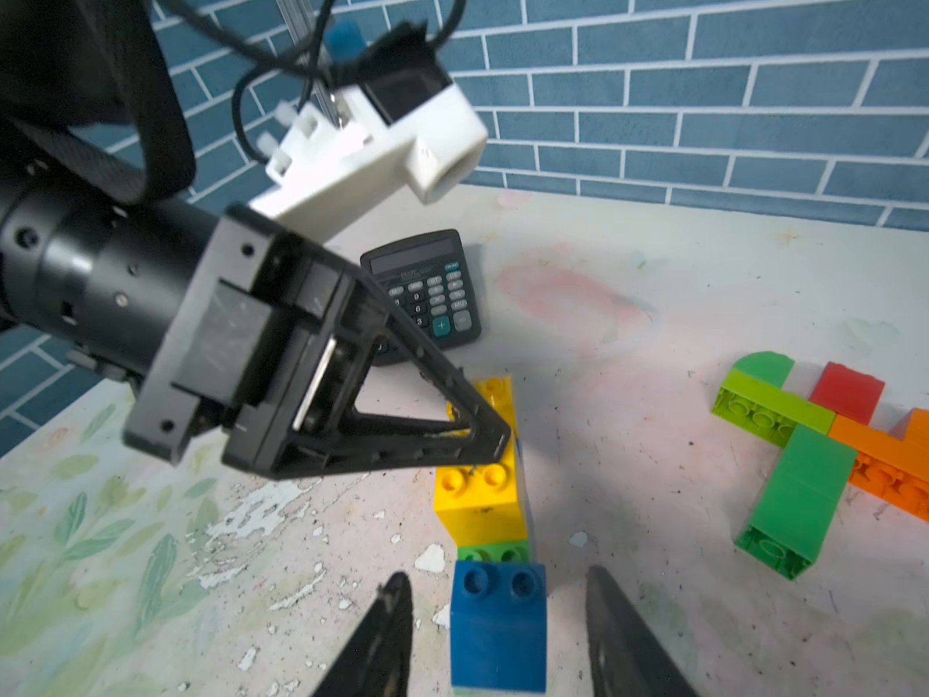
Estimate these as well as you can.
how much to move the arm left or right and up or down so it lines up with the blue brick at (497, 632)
It needs 0.2 cm right and 4.3 cm down.

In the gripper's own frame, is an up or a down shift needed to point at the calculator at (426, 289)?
Move down.

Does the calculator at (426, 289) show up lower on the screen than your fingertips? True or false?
False.

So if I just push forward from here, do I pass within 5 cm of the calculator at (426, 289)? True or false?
false

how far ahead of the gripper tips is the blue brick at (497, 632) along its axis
The blue brick at (497, 632): 1.5 cm.

